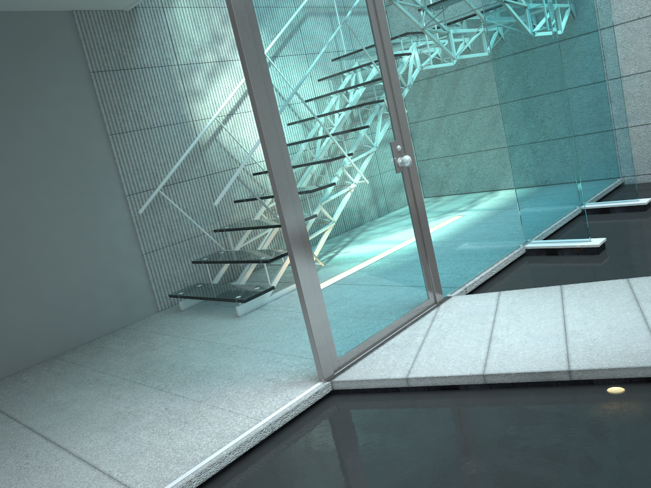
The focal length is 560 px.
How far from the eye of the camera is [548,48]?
300cm

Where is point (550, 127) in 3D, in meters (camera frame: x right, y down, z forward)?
(1.24, -0.53, 3.10)

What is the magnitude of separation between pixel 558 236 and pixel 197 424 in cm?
226

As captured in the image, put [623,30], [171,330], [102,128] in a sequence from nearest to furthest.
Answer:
[171,330]
[102,128]
[623,30]

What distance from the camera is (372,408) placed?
1.98 m

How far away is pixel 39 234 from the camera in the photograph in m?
3.31

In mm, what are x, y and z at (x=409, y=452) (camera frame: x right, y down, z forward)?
(250, 676, 1671)

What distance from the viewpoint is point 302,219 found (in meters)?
2.11

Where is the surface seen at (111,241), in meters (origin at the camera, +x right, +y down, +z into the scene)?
(-1.37, 0.11, 3.62)

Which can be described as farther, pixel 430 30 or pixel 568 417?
pixel 430 30

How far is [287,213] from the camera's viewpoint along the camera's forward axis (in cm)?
204

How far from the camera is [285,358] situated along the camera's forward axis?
2469 mm

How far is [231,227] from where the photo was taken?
3946mm

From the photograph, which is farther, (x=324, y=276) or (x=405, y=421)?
(x=324, y=276)

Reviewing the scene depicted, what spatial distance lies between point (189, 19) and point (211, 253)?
1715 mm

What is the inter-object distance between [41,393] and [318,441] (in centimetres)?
164

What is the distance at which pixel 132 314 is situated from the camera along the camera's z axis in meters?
3.69

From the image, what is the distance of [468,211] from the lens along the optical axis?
2945 mm

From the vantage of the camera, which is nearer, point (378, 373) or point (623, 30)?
point (378, 373)

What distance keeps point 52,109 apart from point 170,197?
3.03ft

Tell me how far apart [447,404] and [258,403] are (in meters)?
0.69

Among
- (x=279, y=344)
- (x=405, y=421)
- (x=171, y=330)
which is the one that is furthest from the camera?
(x=171, y=330)

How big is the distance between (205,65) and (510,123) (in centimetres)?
225
